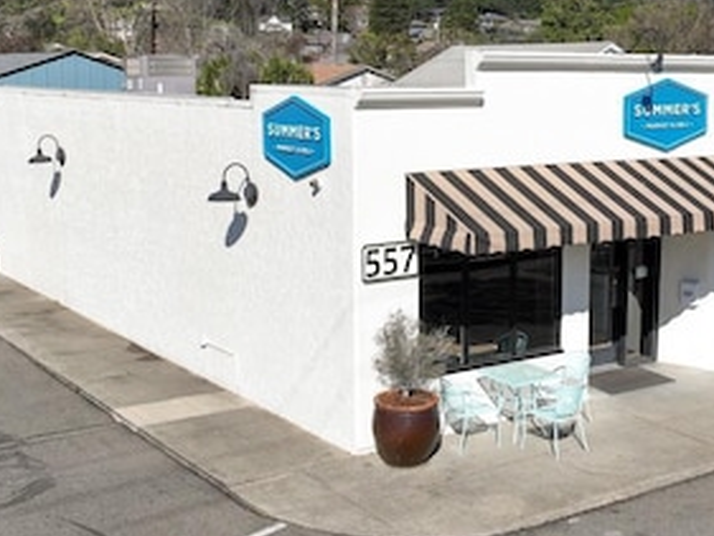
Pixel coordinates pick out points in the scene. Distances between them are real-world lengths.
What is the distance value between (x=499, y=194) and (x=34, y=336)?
9101mm

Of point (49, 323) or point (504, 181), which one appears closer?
point (504, 181)

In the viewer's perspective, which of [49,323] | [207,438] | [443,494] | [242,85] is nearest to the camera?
[443,494]

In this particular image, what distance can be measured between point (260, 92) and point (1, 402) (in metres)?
5.30

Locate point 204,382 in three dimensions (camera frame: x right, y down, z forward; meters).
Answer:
(-1.99, 1.51, 14.37)

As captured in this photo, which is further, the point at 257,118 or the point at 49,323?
the point at 49,323

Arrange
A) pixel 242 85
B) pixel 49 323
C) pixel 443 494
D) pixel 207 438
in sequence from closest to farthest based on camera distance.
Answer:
1. pixel 443 494
2. pixel 207 438
3. pixel 49 323
4. pixel 242 85

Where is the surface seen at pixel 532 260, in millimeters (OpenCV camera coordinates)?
(2150, -92, 12551)

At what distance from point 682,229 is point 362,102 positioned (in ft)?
13.4

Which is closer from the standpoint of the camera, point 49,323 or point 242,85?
point 49,323

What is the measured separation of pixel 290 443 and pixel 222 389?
2395mm

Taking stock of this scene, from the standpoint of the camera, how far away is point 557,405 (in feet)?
35.7

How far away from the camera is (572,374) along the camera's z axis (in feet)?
40.1

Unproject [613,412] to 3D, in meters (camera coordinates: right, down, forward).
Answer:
(3.11, 1.75, 12.38)

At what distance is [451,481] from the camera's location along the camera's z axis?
34.5 ft

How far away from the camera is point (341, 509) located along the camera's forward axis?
9.96 meters

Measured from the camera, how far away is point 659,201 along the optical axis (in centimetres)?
1204

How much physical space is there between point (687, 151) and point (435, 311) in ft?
14.1

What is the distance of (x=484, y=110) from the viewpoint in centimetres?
1173

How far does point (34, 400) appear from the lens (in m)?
14.0

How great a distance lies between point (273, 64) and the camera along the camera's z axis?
2878 cm

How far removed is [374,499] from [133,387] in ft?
16.9

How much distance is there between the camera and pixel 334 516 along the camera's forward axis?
9.80 m
